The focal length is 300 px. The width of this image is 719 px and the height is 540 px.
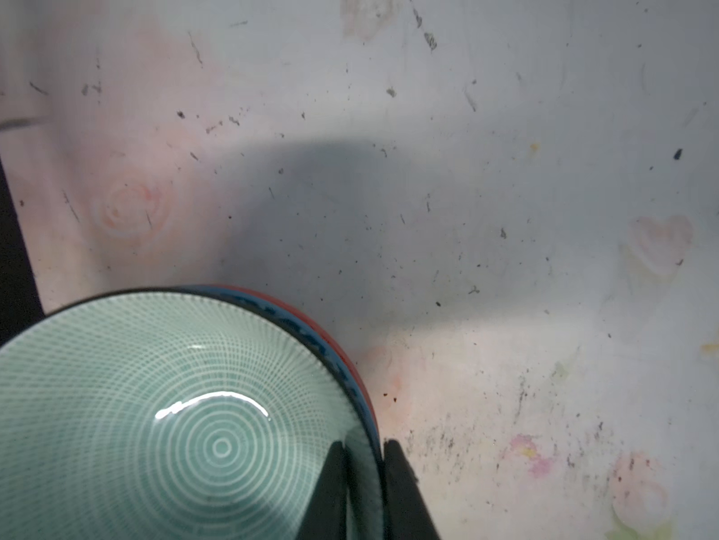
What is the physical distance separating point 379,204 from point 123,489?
149 mm

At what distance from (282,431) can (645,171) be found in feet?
0.728

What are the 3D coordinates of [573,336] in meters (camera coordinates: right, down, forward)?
(0.117, 0.034, 0.165)

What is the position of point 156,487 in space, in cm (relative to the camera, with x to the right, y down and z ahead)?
(-7.3, 7.3, 10.6)

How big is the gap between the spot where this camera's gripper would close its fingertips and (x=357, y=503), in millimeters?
11

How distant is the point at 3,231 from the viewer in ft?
0.422

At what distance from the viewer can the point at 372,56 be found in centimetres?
16.2

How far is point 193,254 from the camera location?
0.158 metres

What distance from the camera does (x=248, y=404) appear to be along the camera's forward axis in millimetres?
117

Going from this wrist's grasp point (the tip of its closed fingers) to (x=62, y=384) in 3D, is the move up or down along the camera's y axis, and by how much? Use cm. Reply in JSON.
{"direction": "up", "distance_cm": 2.3}

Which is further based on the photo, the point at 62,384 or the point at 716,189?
the point at 716,189

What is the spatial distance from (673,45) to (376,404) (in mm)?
243

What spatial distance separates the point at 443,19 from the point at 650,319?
0.189m

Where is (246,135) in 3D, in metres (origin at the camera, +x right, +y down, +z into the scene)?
(-0.058, -0.064, 0.159)

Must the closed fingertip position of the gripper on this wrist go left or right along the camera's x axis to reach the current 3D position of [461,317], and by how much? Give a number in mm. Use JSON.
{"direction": "right", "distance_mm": 55}

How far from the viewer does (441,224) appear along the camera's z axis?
0.533ft

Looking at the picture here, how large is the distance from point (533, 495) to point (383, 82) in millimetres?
224

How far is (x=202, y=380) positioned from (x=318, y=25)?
168 mm

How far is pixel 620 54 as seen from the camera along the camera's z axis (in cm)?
16.7

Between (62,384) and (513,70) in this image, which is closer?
(62,384)

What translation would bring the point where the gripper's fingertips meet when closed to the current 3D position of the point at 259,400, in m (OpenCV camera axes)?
(-0.038, -0.007, 0.024)

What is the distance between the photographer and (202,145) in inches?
6.23

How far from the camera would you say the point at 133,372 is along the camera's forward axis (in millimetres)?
100

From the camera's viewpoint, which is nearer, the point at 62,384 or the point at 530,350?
the point at 62,384

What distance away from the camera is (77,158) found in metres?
0.156
